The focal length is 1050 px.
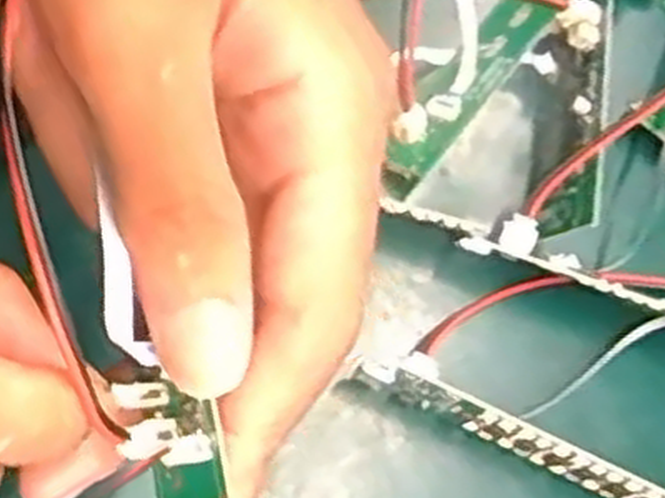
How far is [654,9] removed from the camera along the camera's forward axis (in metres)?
0.359

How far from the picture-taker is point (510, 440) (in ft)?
0.919

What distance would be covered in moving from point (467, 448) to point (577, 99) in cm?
10.3

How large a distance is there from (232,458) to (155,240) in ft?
0.125

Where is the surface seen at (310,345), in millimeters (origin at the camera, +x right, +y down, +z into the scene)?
(-5, 16, 178)

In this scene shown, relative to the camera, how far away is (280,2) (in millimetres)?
178

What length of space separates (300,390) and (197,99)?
0.051 m

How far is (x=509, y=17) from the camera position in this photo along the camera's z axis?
1.091ft

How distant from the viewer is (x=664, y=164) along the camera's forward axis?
12.95 inches

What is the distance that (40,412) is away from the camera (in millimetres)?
158

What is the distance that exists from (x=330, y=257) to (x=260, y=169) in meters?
0.020

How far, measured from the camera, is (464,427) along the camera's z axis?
282 mm

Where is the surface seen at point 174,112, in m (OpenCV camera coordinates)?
(-0.026, -0.022, 0.170)

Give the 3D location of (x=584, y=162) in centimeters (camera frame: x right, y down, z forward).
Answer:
(6.3, -2.4, 30.6)

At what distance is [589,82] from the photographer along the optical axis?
0.320m

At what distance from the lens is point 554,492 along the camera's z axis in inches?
11.22
